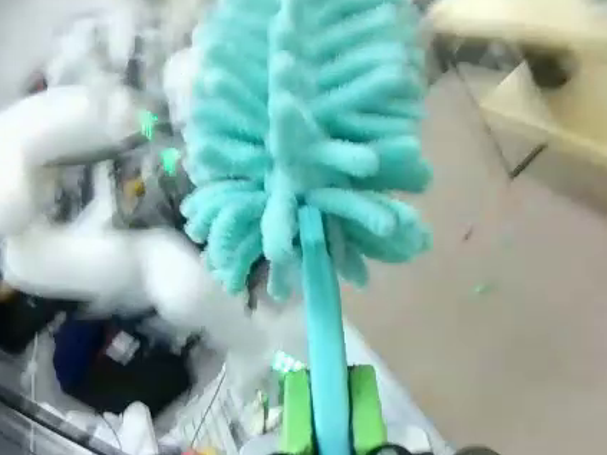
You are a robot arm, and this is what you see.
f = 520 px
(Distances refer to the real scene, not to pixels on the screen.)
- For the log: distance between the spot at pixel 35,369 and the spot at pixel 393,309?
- ~3.907 metres
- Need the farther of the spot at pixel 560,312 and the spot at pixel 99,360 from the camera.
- The spot at pixel 99,360
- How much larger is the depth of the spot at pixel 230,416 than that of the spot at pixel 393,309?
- ~0.245 metres
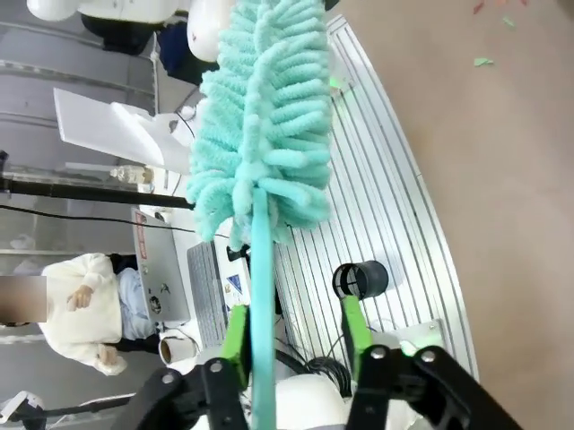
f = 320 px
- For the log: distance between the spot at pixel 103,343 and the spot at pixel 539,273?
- ~1.622 metres
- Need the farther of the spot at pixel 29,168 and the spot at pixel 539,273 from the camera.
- The spot at pixel 29,168
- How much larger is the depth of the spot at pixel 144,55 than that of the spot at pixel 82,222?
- ~1.126 metres
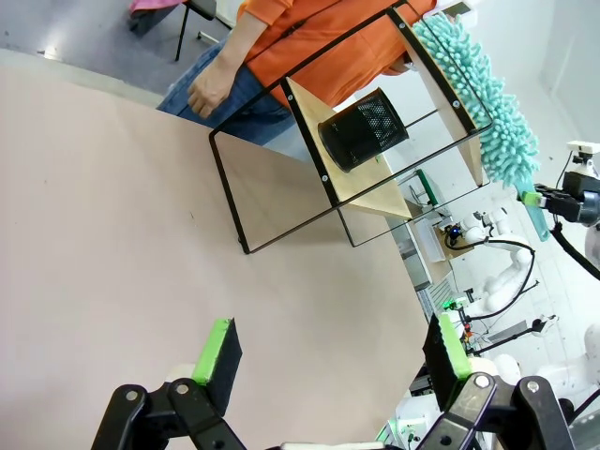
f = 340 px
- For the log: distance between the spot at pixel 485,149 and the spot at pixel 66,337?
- ~0.559 metres
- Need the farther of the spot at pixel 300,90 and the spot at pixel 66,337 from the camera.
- The spot at pixel 300,90
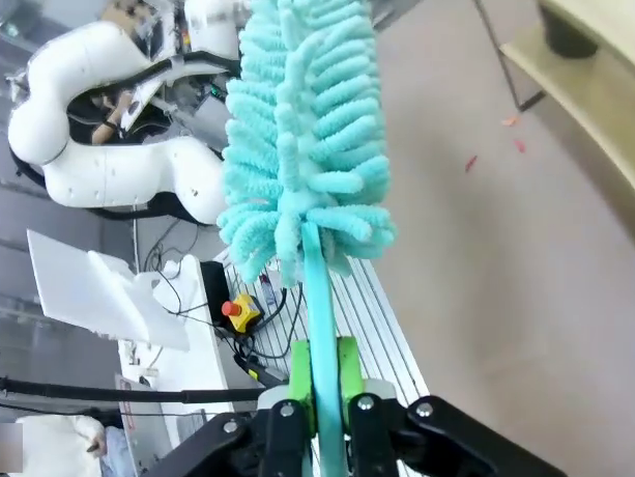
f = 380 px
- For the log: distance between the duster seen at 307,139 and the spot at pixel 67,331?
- ~2.901 metres
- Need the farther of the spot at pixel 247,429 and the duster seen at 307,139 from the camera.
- The duster seen at 307,139
